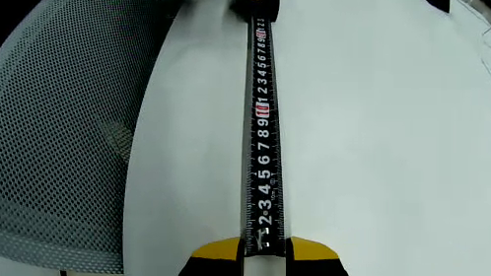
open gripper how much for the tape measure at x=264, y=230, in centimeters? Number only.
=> 2.2
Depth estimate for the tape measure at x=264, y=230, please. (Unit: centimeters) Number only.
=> 11.0
